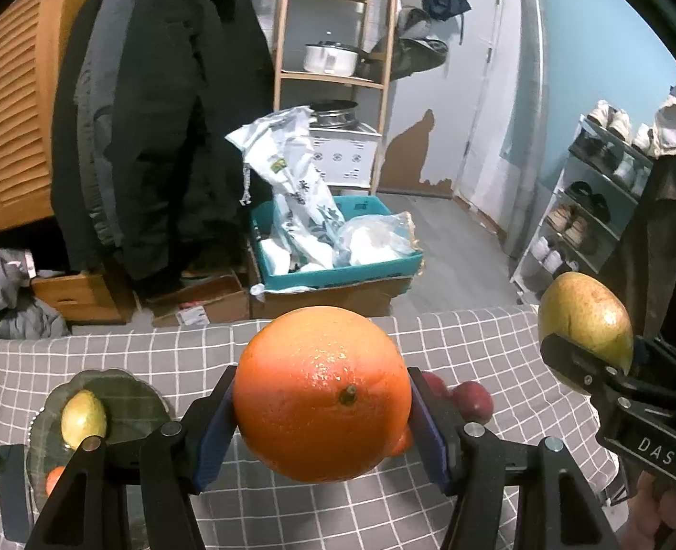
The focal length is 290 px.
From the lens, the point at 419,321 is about 44.6 cm away.
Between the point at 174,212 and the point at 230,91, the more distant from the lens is the point at 174,212.
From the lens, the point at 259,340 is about 9.1 cm away.
